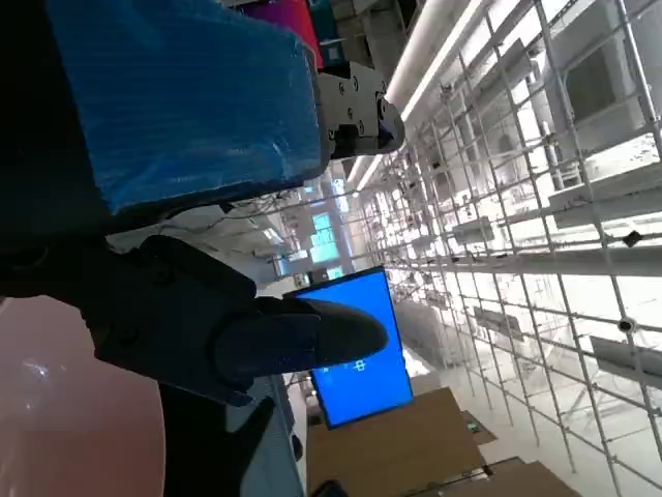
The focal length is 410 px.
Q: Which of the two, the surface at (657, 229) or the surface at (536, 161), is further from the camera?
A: The surface at (536, 161)
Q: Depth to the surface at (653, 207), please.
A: 259 centimetres
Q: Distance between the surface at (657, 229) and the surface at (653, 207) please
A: 18 centimetres
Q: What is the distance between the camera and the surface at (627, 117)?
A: 263 centimetres
